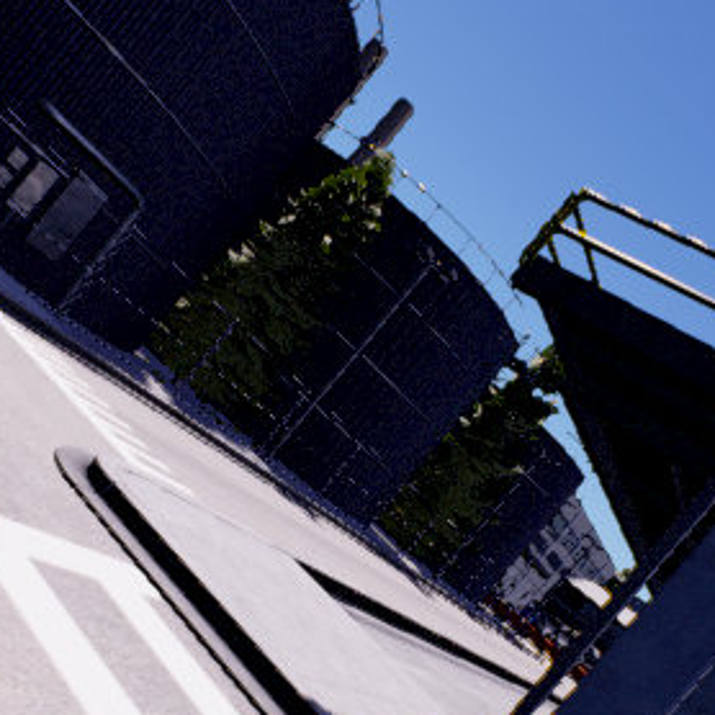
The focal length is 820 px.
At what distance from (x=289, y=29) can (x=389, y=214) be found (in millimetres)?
13871

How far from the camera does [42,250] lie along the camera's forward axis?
2191cm

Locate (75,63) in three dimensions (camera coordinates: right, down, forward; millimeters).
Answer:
(-7001, -7112, 21083)

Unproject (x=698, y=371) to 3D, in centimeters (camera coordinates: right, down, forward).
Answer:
(336, 19, 843)

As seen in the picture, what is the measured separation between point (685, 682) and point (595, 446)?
16.6 ft

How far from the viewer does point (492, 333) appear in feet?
134

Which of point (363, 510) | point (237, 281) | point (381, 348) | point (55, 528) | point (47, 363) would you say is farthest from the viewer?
point (363, 510)

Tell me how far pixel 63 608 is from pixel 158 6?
19.5 meters

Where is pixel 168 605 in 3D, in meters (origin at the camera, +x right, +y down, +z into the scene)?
(-1.78, 2.34, 7.39)

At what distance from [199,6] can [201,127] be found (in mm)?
3024

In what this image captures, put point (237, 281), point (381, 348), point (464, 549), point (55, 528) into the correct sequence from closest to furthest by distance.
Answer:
point (55, 528) → point (237, 281) → point (381, 348) → point (464, 549)

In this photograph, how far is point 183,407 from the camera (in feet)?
84.3

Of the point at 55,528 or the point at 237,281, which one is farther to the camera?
the point at 237,281

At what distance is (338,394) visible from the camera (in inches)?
1473

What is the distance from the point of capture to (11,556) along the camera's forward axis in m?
5.74

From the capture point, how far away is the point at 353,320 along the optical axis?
37268 millimetres

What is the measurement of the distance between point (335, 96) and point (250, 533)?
1984 cm

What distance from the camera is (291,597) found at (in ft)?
34.5

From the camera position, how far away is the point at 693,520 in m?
10.0

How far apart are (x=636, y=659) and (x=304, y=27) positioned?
67.0 feet

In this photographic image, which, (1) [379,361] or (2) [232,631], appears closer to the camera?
(2) [232,631]

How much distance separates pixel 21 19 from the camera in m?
20.3

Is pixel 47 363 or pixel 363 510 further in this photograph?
pixel 363 510
